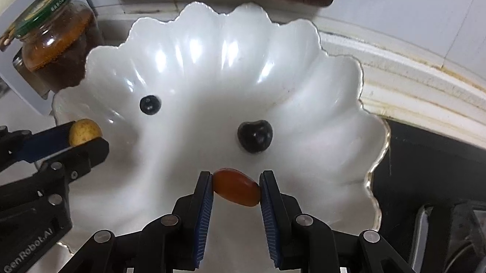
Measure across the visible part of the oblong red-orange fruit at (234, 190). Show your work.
Real span ≈ 1.6 cm
Edge pixels: (229, 201), (243, 173)
Span in the image = sqrt((243 - 229)^2 + (201 - 173)^2) = 31 px
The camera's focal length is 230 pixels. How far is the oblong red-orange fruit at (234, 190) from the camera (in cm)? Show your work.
Distance = focal length * real span / span in the image = 230 * 1.6 / 31 = 11.9 cm
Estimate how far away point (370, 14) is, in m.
0.181
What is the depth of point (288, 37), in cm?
20.6
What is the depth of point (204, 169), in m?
0.192
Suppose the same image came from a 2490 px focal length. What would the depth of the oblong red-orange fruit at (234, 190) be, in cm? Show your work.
Distance = focal length * real span / span in the image = 2490 * 1.6 / 31 = 128.5 cm
